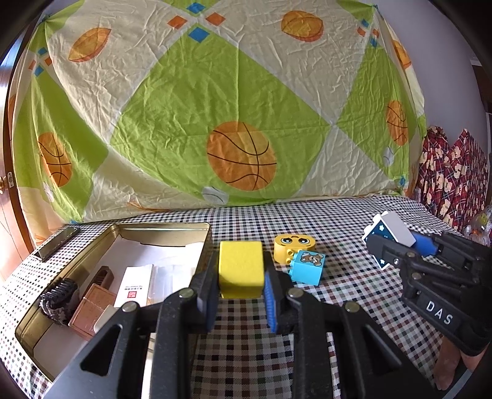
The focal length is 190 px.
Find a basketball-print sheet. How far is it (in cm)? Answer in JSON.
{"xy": [215, 107], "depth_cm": 34.9}
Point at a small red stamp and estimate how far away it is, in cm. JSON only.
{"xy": [132, 294], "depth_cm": 16.7}
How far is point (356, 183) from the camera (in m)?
0.470
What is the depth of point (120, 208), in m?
0.412
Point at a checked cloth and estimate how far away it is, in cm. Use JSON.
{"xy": [246, 353], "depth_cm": 13.8}
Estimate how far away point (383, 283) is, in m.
0.193
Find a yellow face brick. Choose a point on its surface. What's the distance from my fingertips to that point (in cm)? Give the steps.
Where the fingertips would meet: pixel (240, 258), depth ≈ 13.1 cm
Yellow face brick: pixel (294, 245), depth ≈ 25.5 cm
Ahead = object depth - fingertip depth = 25.5 - 13.1 = 12.4 cm
Right of the fingertips ≈ 7.6 cm
Down from the fingertips ≈ 1.6 cm
Total distance = sqrt(ahead^2 + right^2 + down^2) = sqrt(12.4^2 + 7.6^2 + 1.6^2) = 14.6 cm
